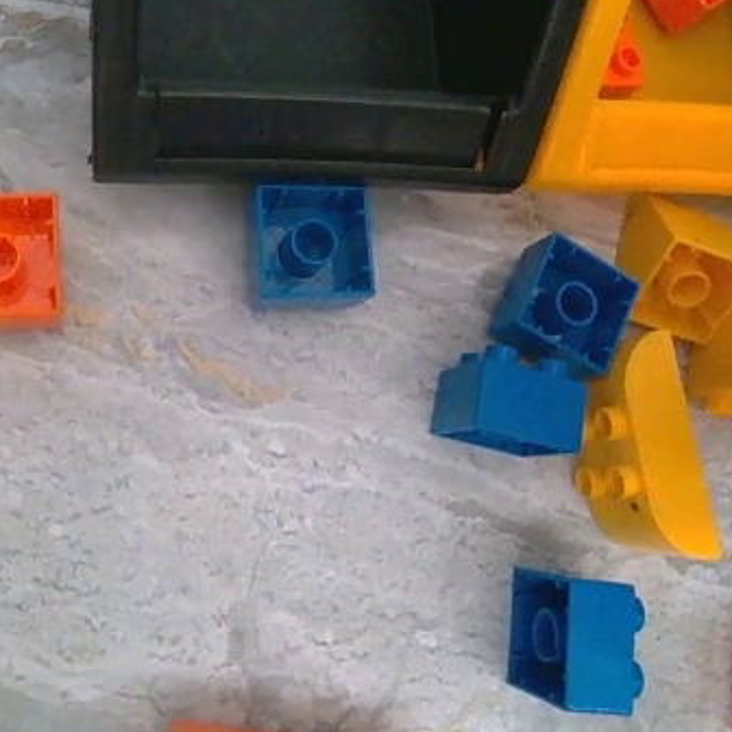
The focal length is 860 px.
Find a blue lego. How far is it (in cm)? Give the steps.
Position in the image: (576, 628)
Edges: (572, 711), (582, 581)
Apparent span = sqrt((582 - 572)^2 + (711 - 581)^2) = 130 px
True span: about 3.1 cm
Depth = focal length * true span / apparent span = 860 * 3.1 / 130 = 20.5 cm
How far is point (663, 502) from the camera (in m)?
0.230
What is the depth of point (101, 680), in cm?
21.2
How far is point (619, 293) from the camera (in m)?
0.254
